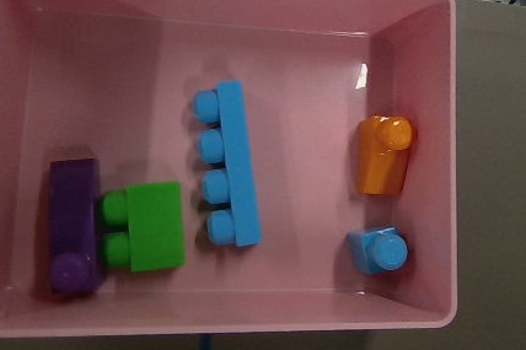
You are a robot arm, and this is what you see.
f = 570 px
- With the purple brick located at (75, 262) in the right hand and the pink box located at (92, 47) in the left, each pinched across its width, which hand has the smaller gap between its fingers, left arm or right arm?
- right arm
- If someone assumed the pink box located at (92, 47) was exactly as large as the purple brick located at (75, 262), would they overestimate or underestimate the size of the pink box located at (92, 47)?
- underestimate
